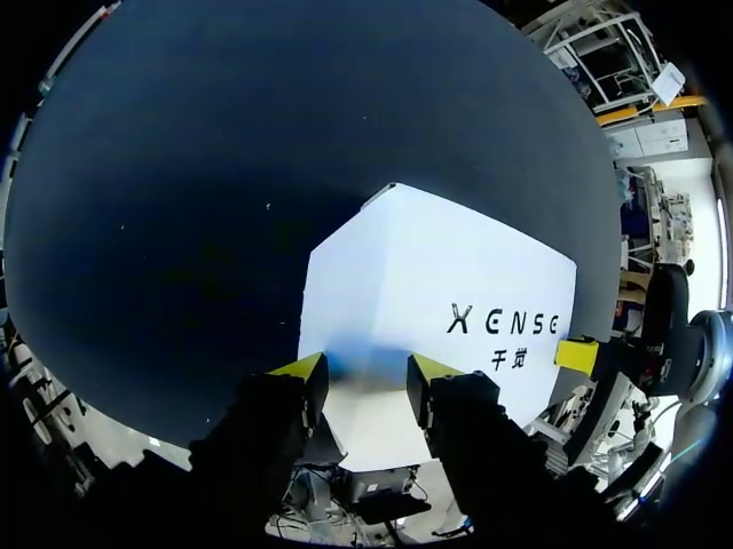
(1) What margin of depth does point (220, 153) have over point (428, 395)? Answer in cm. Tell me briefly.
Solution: I'd say 3.5 centimeters.
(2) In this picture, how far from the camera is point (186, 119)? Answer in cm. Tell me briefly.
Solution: About 9.9 centimeters from the camera.
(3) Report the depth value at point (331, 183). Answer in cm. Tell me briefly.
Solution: 13.3 centimeters or so.
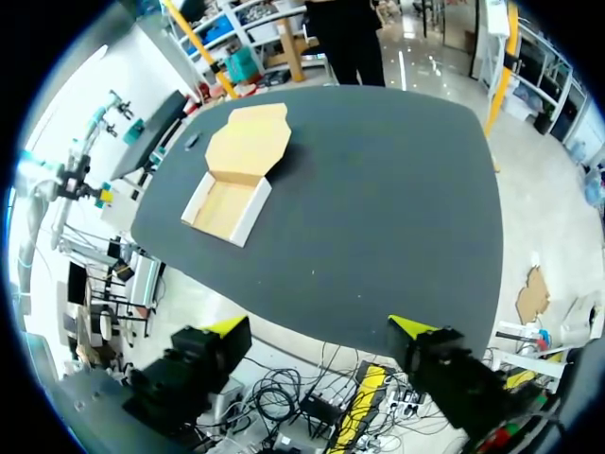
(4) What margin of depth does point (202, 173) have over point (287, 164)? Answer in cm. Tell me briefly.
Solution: I'd say 8.2 centimeters.
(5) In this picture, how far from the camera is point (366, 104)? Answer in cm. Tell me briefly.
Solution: About 44.1 centimeters from the camera.
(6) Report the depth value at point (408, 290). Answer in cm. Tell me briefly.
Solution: 28.4 centimeters or so.
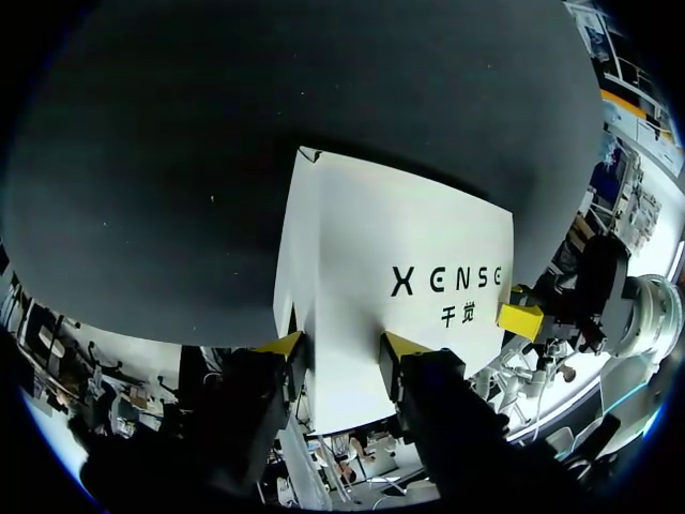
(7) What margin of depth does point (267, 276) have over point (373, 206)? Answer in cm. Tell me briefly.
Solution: I'd say 7.7 centimeters.
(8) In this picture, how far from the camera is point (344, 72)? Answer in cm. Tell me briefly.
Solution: About 10.5 centimeters from the camera.
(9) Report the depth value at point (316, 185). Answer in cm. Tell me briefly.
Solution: 9.3 centimeters or so.
